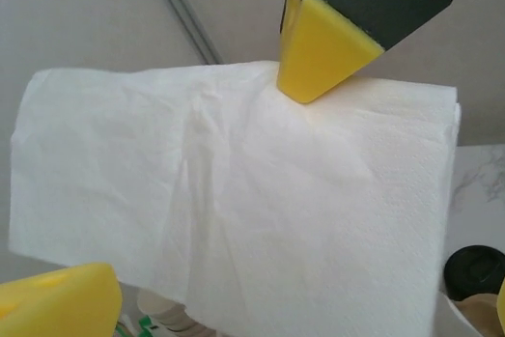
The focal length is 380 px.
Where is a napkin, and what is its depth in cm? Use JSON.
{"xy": [268, 219], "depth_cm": 14.7}
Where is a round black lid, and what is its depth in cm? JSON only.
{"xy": [479, 273], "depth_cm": 48.4}
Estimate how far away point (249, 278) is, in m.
0.15
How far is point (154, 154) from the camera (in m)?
0.16
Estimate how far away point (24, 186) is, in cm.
18.1
